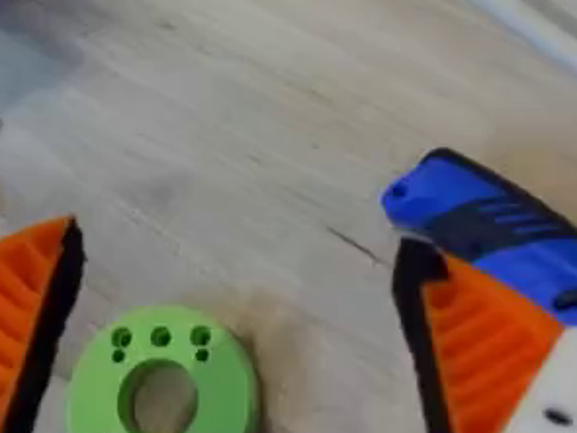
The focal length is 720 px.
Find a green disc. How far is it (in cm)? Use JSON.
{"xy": [167, 336], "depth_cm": 34.2}
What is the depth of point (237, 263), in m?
0.358
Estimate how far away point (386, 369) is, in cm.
32.6
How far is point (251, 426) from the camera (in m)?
0.313
